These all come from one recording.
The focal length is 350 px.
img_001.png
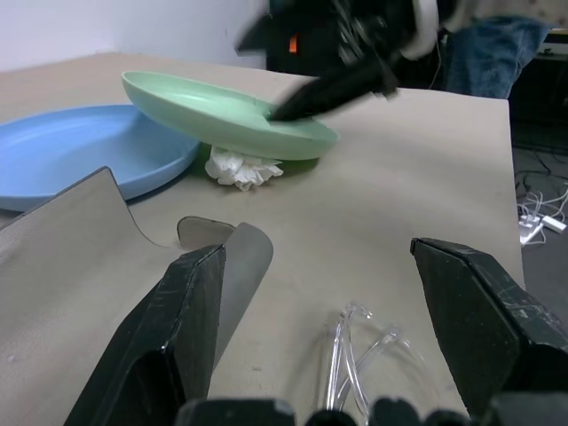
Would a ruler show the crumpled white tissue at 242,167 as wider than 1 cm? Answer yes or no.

Yes

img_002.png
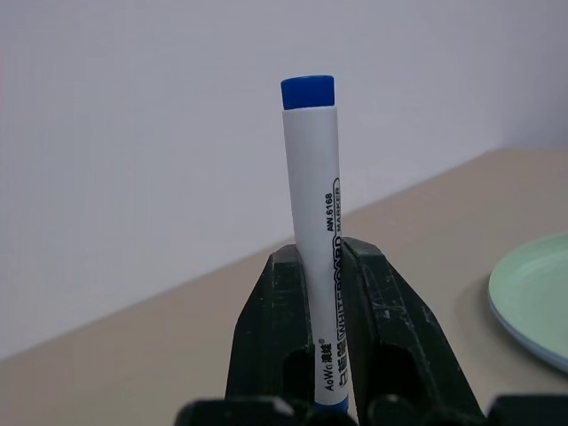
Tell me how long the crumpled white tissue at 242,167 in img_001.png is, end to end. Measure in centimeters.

5.2 cm

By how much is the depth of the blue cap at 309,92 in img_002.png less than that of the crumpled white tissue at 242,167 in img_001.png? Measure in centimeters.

18.5 cm

